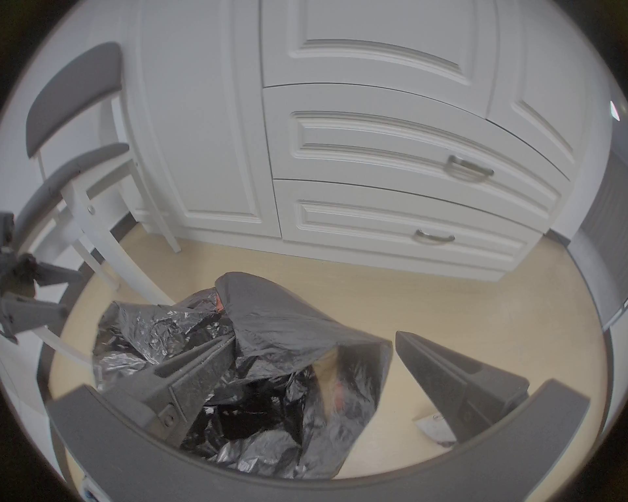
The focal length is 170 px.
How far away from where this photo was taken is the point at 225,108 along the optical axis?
9.71 inches

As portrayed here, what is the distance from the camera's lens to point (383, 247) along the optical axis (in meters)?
0.433

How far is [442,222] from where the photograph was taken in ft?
1.105

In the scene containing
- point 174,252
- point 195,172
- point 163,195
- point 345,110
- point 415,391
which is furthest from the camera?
point 174,252

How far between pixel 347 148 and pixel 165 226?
2.079 feet

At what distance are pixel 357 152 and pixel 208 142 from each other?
1.060 ft

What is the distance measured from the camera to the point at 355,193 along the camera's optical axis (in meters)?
0.340

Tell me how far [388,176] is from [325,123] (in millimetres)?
153

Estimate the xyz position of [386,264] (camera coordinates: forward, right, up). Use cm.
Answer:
(48.6, 21.8, -3.9)

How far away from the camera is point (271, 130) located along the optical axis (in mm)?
272

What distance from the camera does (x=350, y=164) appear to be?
29.7 centimetres

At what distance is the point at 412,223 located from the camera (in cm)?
36.1

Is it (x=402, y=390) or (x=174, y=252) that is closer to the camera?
(x=402, y=390)

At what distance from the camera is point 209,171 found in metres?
0.357

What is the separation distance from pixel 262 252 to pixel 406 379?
53.8cm

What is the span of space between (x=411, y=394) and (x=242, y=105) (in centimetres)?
67.5

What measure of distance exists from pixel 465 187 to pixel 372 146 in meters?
0.215

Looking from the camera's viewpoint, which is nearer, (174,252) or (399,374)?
(399,374)

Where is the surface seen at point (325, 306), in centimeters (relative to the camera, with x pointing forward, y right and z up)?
(42.8, 3.2, -14.1)

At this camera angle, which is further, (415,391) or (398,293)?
(398,293)

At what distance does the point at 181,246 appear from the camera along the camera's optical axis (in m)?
0.583

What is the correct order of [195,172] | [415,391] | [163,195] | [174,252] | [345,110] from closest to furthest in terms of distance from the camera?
[345,110] → [415,391] → [195,172] → [163,195] → [174,252]

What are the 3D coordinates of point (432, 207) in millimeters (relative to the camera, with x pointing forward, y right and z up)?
(319, 260, 96)
